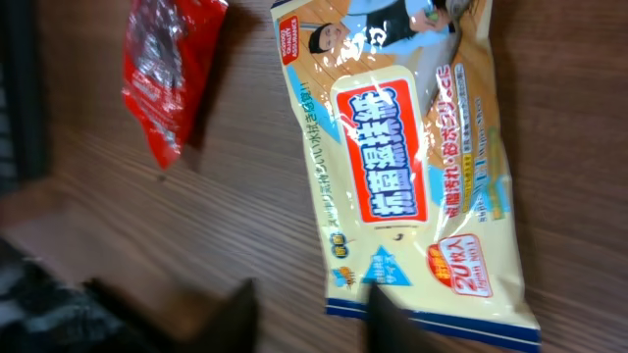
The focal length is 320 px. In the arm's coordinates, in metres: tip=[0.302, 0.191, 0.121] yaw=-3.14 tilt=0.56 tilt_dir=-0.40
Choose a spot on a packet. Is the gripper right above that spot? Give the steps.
Packet: pixel (387, 59)
Spot straight below the gripper: (405, 201)
Error right in the picture ≈ -0.013 m
Error up in the picture ≈ 0.079 m
Picture right, in the arm's axes = (cos(yaw), sin(yaw)) = (cos(-3.14), sin(-3.14)) = (-1.000, -0.002)
Picture up, in the arm's axes = (-sin(yaw), cos(yaw)) = (0.002, -1.000)
Move = error right × picture right + error up × picture up = -0.013 × (-1.000, -0.002) + 0.079 × (0.002, -1.000) = (0.013, -0.079) m
Target = tip + move = (0.302, 0.191) + (0.013, -0.079) = (0.315, 0.112) m
Length of the move = √(0.013² + (-0.079)²) = 0.080 m
Lined up (within 0.02 m)? 0.080 ≥ 0.02, so no
